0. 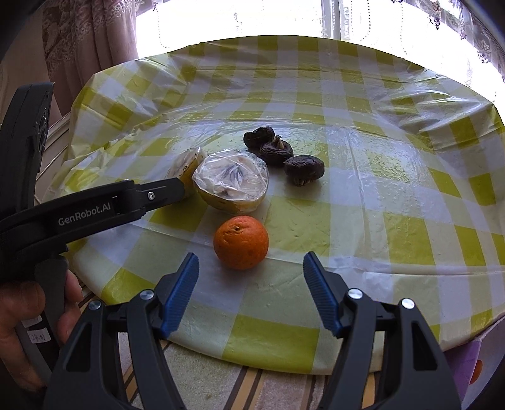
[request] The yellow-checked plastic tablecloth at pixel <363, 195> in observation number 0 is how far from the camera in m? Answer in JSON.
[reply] {"value_m": 0.176}
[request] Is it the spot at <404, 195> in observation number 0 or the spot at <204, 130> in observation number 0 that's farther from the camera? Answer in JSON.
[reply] {"value": "spot at <204, 130> in observation number 0"}
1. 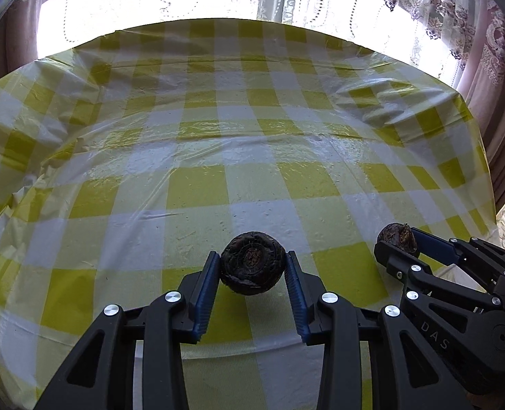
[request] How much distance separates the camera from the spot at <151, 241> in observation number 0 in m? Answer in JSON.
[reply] {"value_m": 0.163}
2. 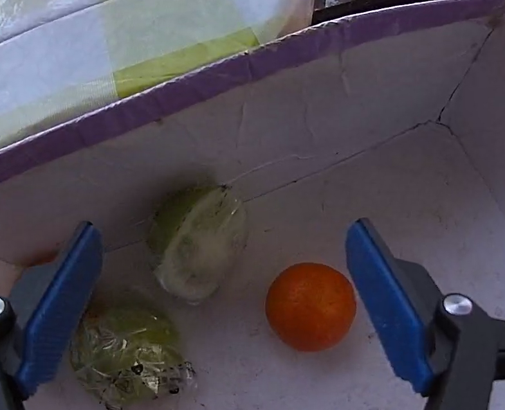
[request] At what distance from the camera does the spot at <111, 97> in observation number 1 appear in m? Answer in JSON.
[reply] {"value_m": 0.304}
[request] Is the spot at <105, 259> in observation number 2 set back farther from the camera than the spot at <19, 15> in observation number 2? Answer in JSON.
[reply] {"value": true}
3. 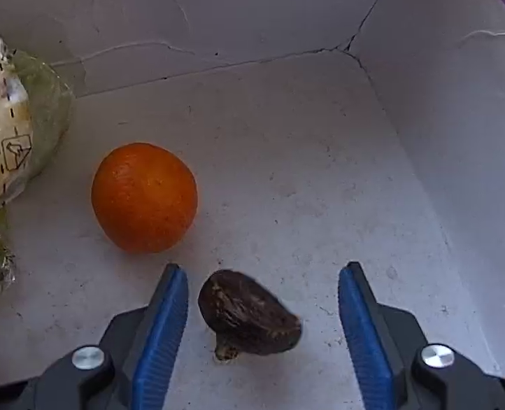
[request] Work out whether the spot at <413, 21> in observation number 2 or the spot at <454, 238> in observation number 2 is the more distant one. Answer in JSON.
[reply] {"value": "spot at <454, 238> in observation number 2"}
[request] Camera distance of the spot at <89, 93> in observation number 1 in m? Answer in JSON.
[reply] {"value_m": 0.281}
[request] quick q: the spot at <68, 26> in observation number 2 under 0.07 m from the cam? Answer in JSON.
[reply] {"value": false}
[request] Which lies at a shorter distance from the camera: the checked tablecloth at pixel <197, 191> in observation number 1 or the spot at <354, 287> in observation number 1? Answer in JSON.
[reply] {"value": "spot at <354, 287> in observation number 1"}
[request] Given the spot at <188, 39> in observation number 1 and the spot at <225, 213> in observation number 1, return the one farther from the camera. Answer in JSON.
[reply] {"value": "spot at <188, 39> in observation number 1"}
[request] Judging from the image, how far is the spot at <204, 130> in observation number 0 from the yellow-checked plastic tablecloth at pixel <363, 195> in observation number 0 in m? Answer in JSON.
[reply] {"value_m": 0.258}
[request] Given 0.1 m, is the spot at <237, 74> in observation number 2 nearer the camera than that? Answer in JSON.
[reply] {"value": false}
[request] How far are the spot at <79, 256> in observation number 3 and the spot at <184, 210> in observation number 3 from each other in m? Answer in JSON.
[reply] {"value_m": 0.057}
